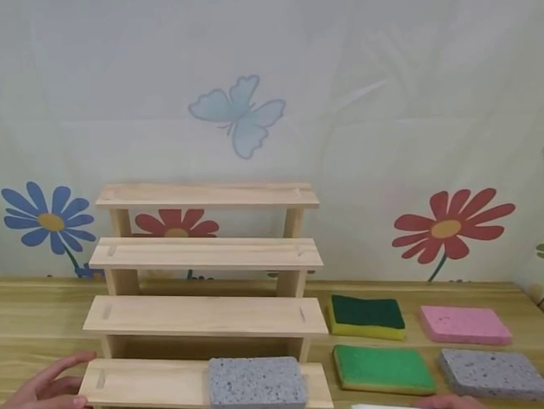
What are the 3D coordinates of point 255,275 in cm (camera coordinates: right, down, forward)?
(-3.0, 14.5, 74.6)

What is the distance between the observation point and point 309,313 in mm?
514

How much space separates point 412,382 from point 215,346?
26.2 centimetres

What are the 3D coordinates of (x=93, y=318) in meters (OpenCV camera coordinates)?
(-0.220, 0.156, 0.459)

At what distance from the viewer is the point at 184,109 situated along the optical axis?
0.537 metres

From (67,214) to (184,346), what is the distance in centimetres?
29.7

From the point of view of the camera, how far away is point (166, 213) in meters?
0.627

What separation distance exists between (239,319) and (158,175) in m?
0.259

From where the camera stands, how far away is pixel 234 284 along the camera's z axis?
28.80 inches

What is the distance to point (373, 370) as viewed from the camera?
0.556 m

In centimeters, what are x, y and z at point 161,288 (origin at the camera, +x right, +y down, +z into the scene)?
(-19.5, 16.4, 69.0)

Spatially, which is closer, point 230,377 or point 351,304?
point 230,377

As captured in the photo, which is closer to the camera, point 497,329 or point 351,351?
point 351,351

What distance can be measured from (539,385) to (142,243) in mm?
544

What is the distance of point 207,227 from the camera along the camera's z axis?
654mm

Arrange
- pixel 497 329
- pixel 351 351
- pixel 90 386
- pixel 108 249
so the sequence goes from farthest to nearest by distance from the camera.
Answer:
pixel 497 329, pixel 351 351, pixel 108 249, pixel 90 386

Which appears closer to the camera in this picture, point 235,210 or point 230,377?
point 230,377

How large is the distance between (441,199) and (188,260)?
1.315 ft

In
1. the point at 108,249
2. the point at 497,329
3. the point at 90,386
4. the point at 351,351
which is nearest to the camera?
the point at 90,386

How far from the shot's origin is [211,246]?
0.528 metres

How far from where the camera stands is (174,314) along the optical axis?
0.480m

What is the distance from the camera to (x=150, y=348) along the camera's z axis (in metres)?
0.551

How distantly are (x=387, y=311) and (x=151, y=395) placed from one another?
391mm
